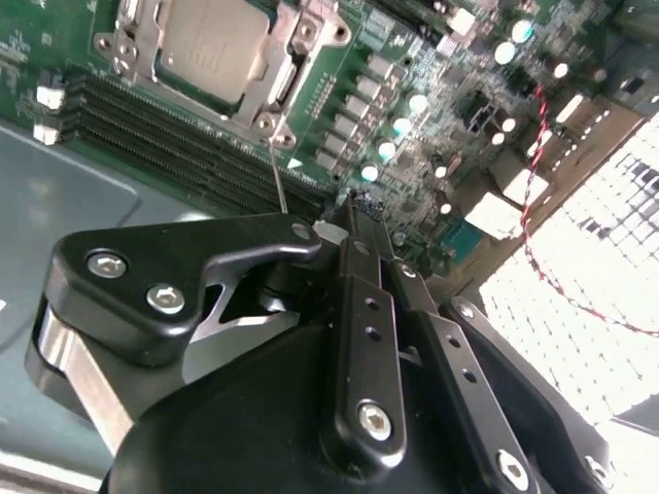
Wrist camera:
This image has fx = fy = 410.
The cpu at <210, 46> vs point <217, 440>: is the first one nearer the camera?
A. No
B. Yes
A

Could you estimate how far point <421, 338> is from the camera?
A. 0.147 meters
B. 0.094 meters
B

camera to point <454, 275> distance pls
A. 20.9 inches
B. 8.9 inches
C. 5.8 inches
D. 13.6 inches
B

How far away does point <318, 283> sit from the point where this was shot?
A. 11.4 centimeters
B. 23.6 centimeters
A

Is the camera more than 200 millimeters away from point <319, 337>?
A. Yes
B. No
B

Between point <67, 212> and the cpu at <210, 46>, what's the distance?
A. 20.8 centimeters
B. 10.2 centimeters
B

